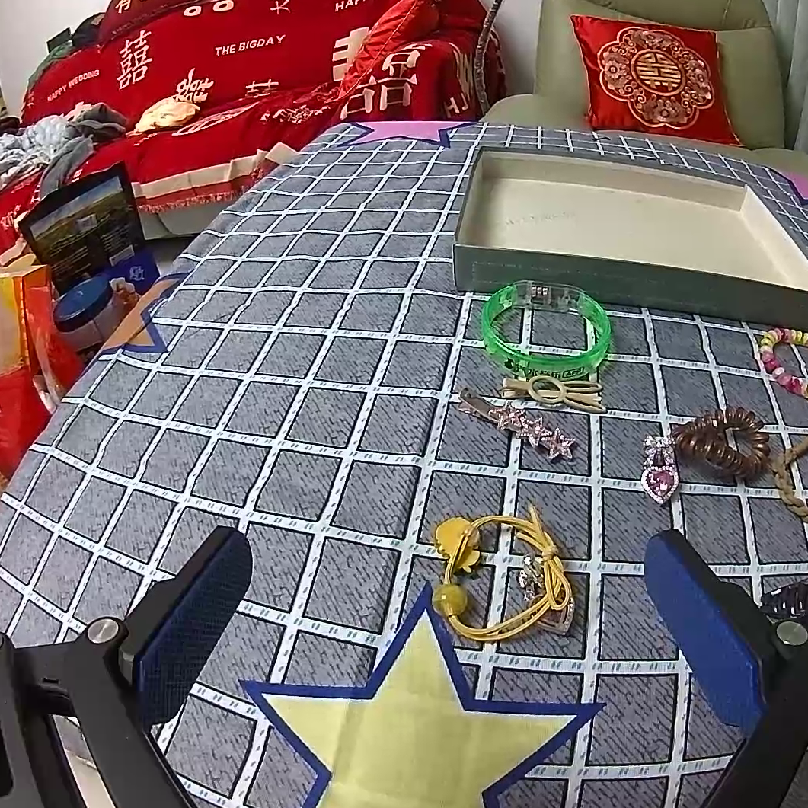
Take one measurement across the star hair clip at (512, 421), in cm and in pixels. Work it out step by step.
Physical span ≈ 6.6 cm
Endpoints: (460, 392), (572, 454)
Apparent span = sqrt((572 - 460)^2 + (454 - 392)^2) = 128 px
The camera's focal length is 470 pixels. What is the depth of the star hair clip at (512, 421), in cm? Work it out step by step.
Depth = focal length * physical span / apparent span = 470 * 6.6 / 128 = 24.2 cm
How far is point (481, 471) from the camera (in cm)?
21.7
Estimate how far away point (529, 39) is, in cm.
131.8
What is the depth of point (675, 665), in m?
0.148
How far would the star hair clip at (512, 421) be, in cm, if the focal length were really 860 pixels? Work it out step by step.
Depth = focal length * physical span / apparent span = 860 * 6.6 / 128 = 44.3 cm
